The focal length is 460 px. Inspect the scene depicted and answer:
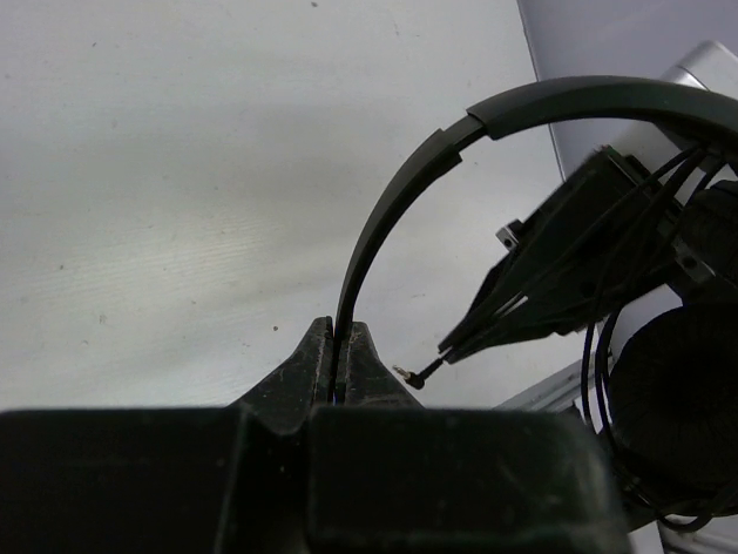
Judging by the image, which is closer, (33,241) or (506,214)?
(33,241)

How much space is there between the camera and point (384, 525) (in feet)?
0.098

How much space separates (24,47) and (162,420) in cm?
41.0

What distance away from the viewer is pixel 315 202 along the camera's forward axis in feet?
1.471

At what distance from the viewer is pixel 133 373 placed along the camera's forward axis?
336mm

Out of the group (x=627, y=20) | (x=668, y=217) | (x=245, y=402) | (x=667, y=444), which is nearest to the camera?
(x=245, y=402)

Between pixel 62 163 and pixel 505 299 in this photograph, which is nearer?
pixel 505 299

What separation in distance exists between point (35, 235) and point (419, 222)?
36.1 centimetres

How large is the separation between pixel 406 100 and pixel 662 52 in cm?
39.1

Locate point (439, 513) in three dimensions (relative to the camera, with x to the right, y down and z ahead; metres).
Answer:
(0.005, 0.016, 0.030)

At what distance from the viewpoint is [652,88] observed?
101mm

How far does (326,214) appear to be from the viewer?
1.492 ft

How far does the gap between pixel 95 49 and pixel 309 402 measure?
1.279 ft

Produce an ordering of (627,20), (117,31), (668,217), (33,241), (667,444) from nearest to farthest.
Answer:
(667,444)
(668,217)
(33,241)
(117,31)
(627,20)

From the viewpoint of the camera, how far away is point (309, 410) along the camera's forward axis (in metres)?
0.077

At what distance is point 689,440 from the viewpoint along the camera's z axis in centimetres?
15.3

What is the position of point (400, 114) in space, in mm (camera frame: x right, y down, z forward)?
(36, -187, 532)

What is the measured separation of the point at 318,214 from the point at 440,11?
0.352m

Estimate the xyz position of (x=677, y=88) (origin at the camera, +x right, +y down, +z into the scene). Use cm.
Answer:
(6.8, -4.1, 10.2)

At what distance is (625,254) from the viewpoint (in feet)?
0.718

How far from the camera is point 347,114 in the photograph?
0.487 meters

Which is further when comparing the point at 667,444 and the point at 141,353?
the point at 141,353

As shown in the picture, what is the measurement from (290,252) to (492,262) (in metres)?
0.282
